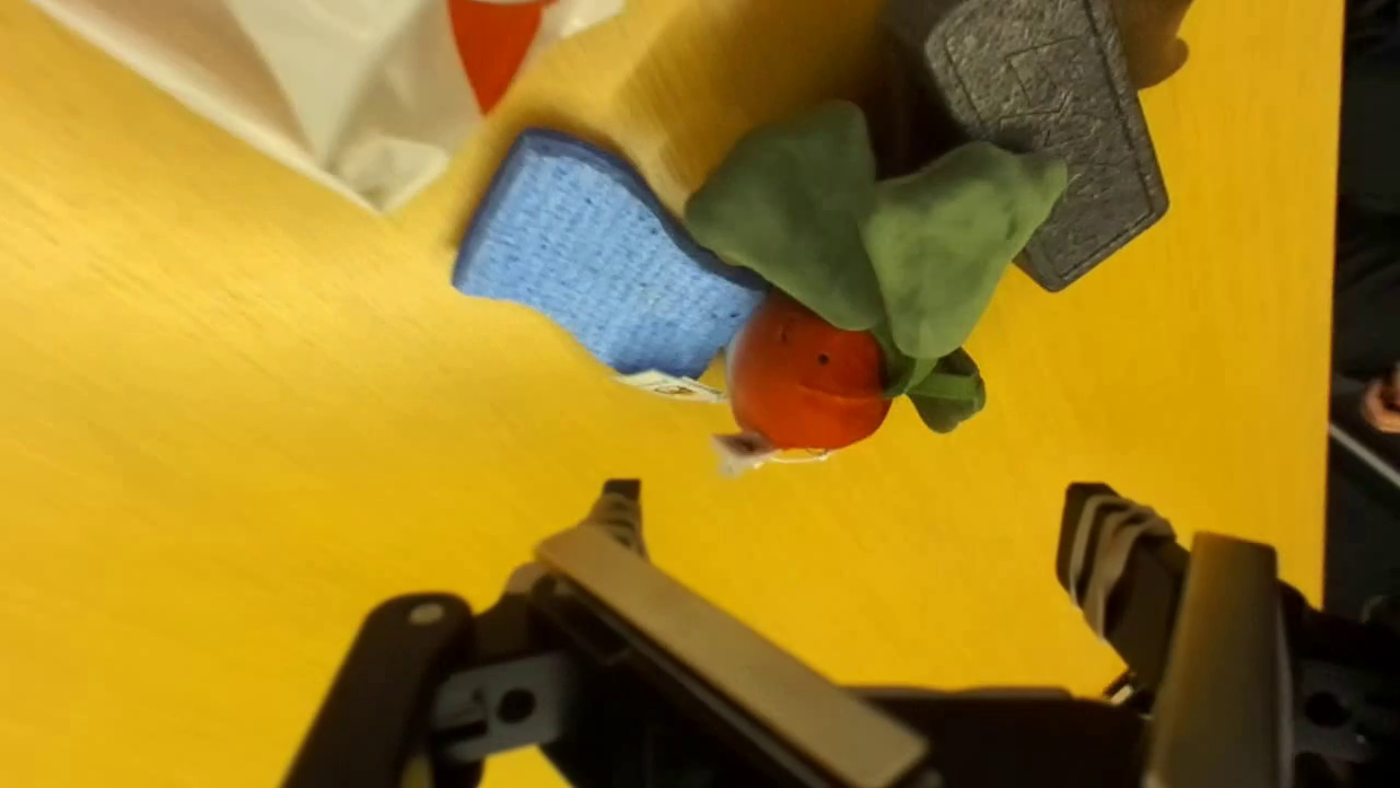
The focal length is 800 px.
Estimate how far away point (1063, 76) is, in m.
0.23
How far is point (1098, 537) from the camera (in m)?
0.15
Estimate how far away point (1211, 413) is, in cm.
48.7
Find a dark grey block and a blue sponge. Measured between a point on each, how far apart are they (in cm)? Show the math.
Dark grey block: pixel (1056, 122), depth ≈ 24.4 cm
Blue sponge: pixel (614, 256), depth ≈ 30.4 cm
Gap across the image ≈ 14.4 cm
Depth gap = 30.4 − 24.4 = 6.0 cm
Total distance = √(gap across the image² + depth gap²) = √(14.4² + 6.0²) = 15.6 cm
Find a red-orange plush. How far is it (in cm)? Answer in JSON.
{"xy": [809, 382], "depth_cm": 29.6}
